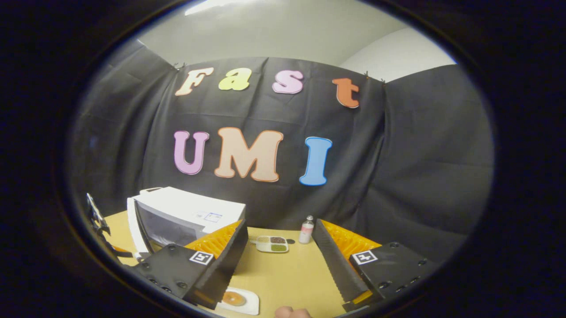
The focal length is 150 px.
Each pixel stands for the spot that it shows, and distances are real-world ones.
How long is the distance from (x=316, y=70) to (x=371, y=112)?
1.753 ft

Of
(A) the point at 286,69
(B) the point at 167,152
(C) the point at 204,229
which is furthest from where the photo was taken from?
(A) the point at 286,69

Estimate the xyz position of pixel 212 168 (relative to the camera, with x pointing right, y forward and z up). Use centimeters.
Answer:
(-42.8, 77.2, -4.1)

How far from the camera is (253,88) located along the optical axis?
2.635 ft

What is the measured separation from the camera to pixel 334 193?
0.789 meters

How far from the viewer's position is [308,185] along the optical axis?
2.653 feet

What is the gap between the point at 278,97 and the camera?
2.674ft

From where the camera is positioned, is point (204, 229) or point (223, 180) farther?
point (223, 180)

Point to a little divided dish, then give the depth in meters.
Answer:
[272,244], 0.620 meters

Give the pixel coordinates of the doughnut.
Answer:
(234, 299)

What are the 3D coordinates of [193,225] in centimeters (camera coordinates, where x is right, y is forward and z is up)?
(-26.8, 32.2, -21.7)

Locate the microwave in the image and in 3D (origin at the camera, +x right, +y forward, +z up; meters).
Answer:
[190, 212], at (-0.327, 0.390, -0.200)

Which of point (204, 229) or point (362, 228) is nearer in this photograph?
point (204, 229)

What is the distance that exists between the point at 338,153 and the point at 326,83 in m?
0.566

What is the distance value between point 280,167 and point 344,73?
96.3 centimetres

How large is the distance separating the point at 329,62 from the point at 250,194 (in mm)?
2525

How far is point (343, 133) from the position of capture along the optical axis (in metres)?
0.804

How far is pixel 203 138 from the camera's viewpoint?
0.754 m

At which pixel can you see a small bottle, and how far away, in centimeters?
(305, 229), 66.8 centimeters

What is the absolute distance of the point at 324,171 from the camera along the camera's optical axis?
2.659 ft

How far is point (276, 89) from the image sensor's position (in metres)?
0.819
